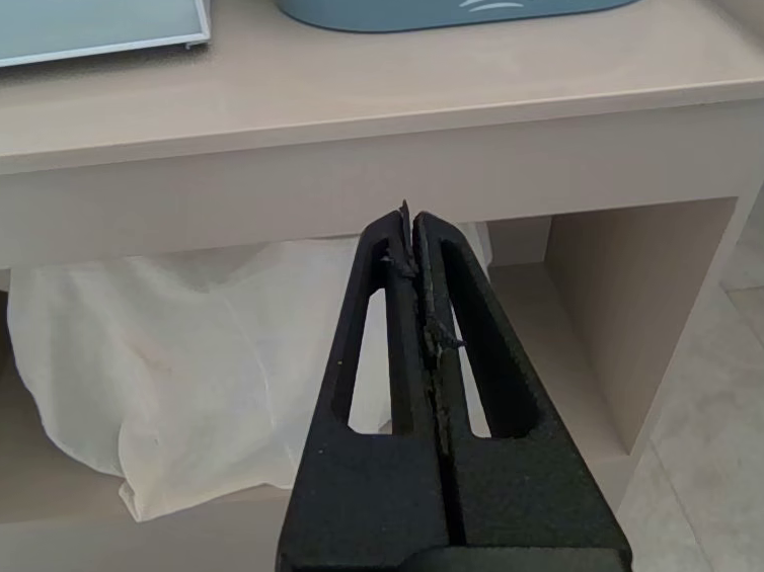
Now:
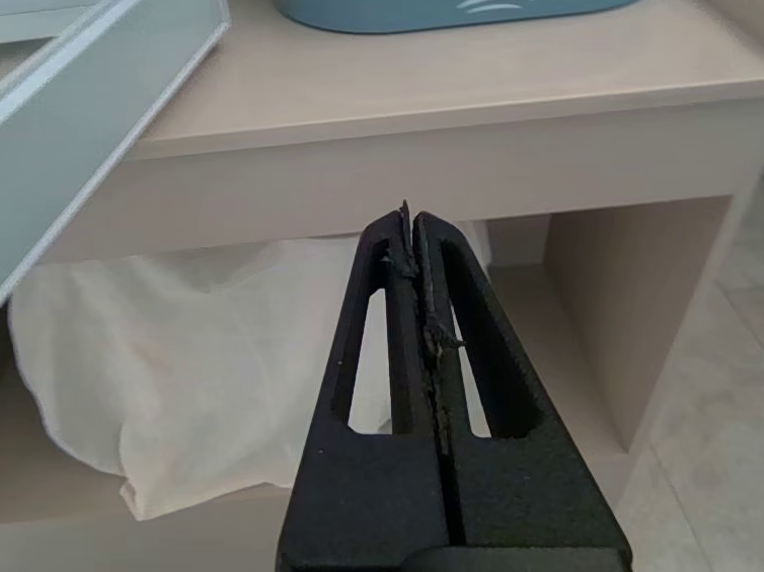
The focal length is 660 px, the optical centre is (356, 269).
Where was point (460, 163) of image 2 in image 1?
[462, 164]
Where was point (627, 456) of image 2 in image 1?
[629, 457]
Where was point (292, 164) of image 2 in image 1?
[291, 165]
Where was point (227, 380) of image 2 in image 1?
[226, 381]
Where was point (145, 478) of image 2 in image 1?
[144, 479]
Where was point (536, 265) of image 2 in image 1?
[537, 265]
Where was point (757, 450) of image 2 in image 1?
[759, 450]
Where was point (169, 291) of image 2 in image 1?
[168, 291]
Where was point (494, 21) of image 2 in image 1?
[497, 20]
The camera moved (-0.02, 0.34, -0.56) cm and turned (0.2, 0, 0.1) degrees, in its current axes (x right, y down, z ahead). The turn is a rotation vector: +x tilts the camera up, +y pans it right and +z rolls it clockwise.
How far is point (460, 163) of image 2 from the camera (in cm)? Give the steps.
In image 1: (462, 164)
Lens distortion: small
Corrected for the turn = (462, 164) rotated by (-0.2, 0, -0.1) degrees = (462, 166)
Shift in y = 166 - 163 = 3 px, too small to triangulate
Depth ≈ 46.1 cm
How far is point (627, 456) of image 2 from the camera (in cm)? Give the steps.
In image 1: (629, 457)
Lens distortion: small
Corrected for the turn = (629, 457) rotated by (-0.2, 0, -0.1) degrees = (630, 459)
Shift in x = 630 - 627 = 3 px, too small to triangulate
Depth ≈ 76.9 cm
